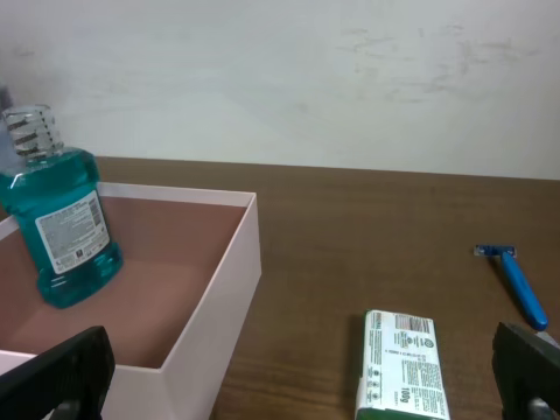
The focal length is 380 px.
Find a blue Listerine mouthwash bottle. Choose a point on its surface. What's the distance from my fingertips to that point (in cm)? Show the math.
Where the fingertips would meet: pixel (292, 347), depth ≈ 9.5 cm
Blue Listerine mouthwash bottle: pixel (46, 187), depth ≈ 30.3 cm
Forward = object depth - fingertip depth = 30.3 - 9.5 = 20.8 cm
Right of the fingertips ≈ -19.9 cm
Down from the fingertips ≈ -5.2 cm
Distance = √(forward² + right² + down²) = √(20.8² + (-19.9)² + (-5.2)²) = 29.3 cm
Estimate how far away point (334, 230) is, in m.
0.463
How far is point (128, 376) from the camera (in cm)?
18.3
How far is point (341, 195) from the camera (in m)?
0.545
